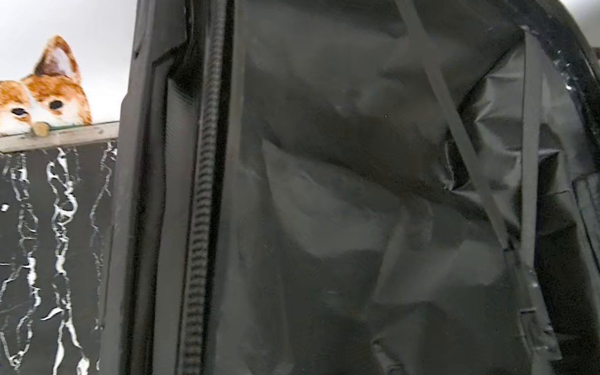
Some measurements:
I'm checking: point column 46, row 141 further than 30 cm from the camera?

yes

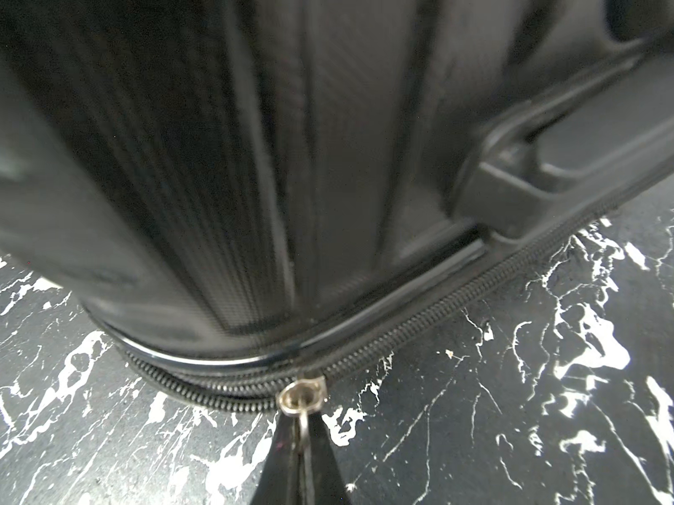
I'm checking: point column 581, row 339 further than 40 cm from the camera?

no

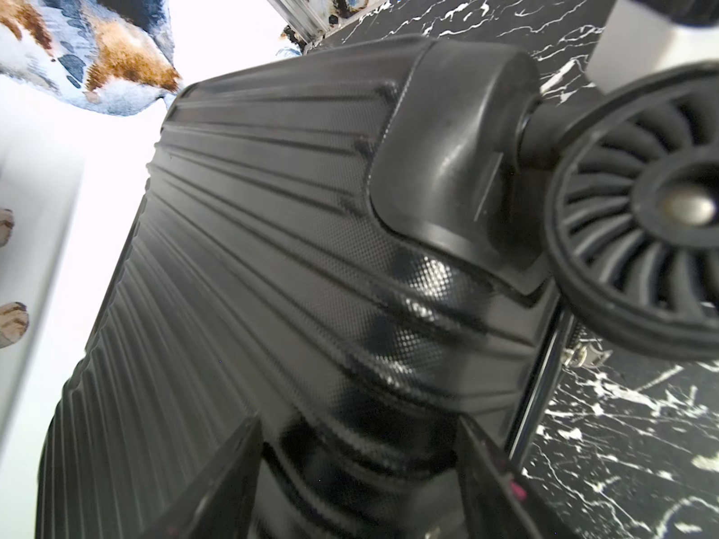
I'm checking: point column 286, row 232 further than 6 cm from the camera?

yes

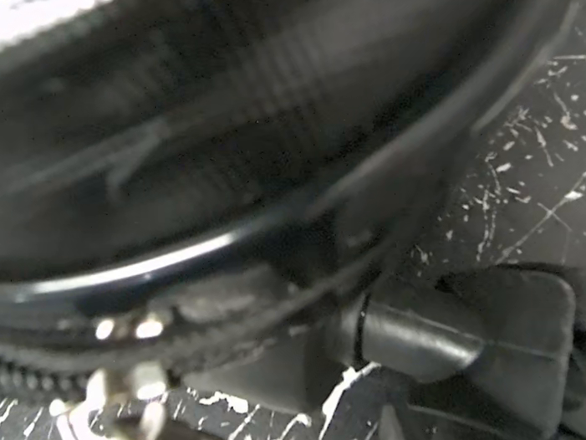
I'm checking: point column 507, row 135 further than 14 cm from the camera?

yes

